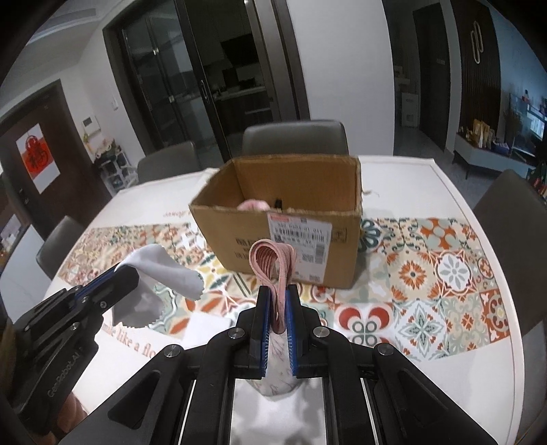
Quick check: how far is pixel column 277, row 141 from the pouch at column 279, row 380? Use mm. Just about 673 millimetres.
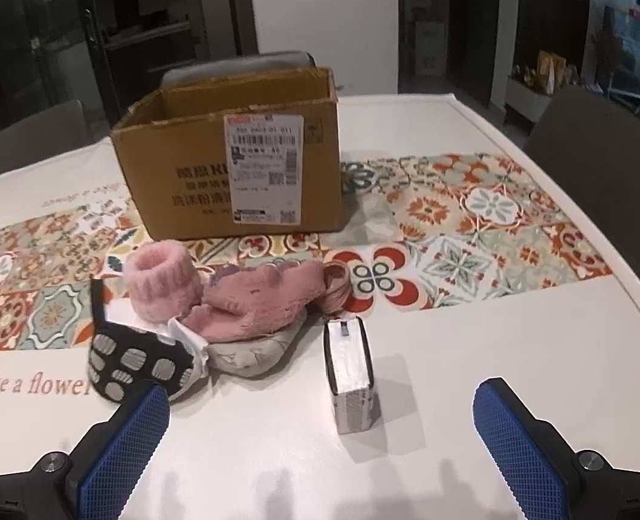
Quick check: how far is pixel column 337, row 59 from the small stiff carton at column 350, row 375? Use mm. Just about 1513 millimetres.
